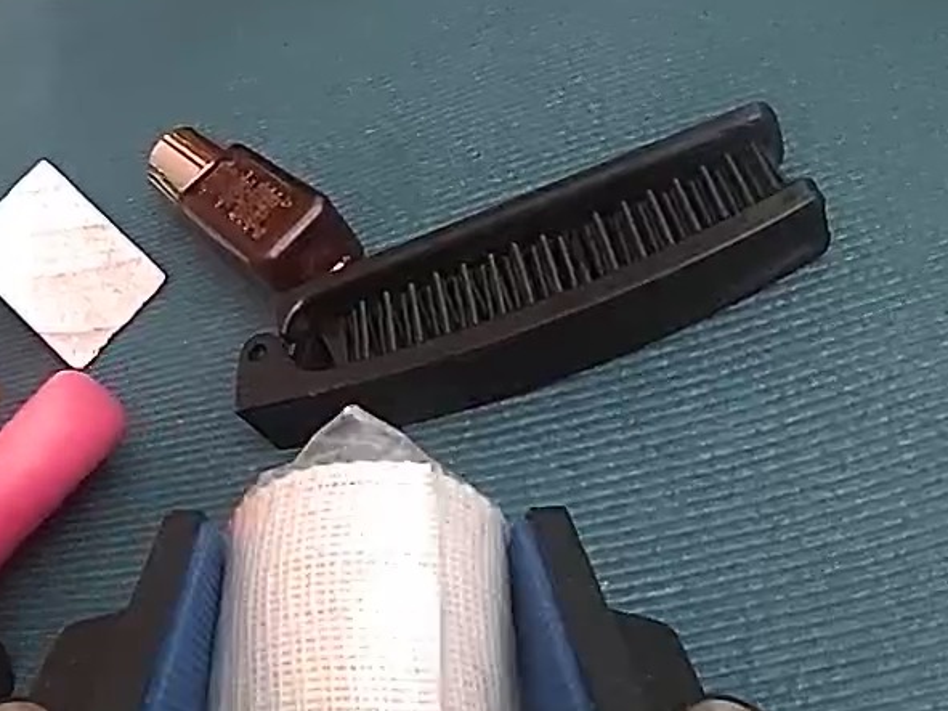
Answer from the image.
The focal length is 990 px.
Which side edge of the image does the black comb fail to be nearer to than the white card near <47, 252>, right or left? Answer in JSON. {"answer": "left"}
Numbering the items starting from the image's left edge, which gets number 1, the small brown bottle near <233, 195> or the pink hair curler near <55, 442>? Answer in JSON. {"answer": "the pink hair curler"}
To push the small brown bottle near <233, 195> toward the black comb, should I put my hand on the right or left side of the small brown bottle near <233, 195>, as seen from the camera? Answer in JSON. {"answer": "left"}
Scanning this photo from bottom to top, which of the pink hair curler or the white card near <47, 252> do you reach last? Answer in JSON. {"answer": "the white card"}
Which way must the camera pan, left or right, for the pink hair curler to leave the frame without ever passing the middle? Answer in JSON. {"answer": "right"}
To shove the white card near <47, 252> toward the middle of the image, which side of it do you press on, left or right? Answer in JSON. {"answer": "left"}
